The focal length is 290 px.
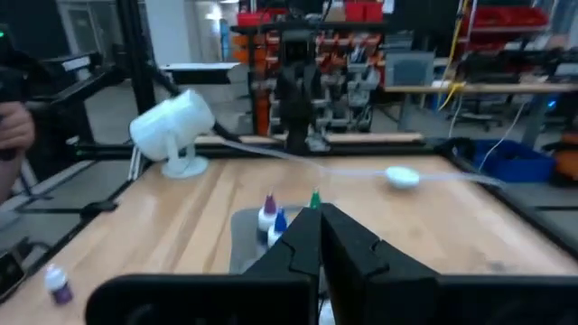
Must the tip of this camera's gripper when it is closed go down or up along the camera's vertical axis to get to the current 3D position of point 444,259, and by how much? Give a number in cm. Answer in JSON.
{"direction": "down", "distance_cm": 11.3}

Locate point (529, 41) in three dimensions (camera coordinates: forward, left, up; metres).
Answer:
(3.246, -2.673, 1.376)

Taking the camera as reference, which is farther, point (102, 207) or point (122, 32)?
point (122, 32)

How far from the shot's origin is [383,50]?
209.3 centimetres

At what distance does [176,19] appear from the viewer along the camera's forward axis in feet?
14.49

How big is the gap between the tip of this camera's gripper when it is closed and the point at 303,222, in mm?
24

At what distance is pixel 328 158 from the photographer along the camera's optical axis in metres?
0.73

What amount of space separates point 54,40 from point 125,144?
252.8cm

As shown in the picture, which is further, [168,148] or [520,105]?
[520,105]

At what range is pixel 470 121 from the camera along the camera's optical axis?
3.37m

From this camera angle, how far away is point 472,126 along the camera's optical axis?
3385mm

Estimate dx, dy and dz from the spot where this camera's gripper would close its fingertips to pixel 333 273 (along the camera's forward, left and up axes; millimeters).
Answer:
(-28, -1, -12)

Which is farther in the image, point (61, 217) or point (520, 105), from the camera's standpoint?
point (520, 105)

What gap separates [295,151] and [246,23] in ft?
6.34

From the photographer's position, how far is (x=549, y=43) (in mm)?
3198

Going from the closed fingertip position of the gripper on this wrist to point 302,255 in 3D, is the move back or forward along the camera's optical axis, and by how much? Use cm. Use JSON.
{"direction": "back", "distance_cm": 4.3}

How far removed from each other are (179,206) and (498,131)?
370.0 cm

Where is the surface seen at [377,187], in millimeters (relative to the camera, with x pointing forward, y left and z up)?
(590, -177, -46)

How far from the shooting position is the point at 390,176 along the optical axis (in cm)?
57.8

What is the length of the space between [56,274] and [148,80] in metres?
0.47

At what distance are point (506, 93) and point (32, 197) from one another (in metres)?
3.64

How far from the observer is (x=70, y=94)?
68.6cm

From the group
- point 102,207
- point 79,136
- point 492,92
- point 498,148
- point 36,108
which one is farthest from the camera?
point 498,148

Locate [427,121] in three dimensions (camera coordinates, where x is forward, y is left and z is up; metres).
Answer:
(3.342, -1.572, 0.490)

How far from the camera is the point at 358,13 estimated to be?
202.1 centimetres

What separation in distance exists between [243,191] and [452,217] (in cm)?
37.9

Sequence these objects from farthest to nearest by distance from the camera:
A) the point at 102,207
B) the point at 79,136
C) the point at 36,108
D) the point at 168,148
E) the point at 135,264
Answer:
the point at 79,136, the point at 36,108, the point at 168,148, the point at 102,207, the point at 135,264
